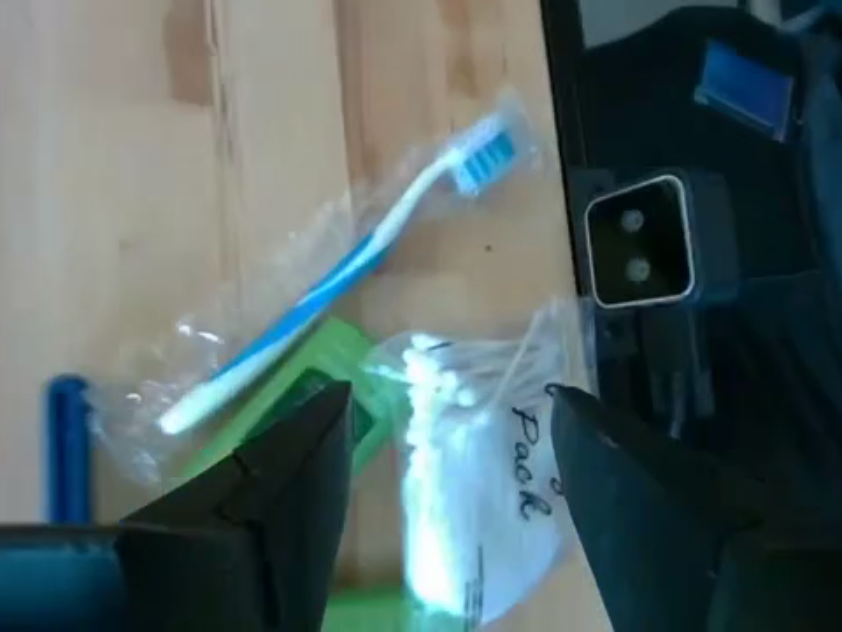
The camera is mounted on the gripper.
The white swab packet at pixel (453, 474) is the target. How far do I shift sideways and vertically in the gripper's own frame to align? 0.004m to the right, 0.041m down.
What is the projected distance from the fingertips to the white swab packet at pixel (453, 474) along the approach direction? 0.040m.
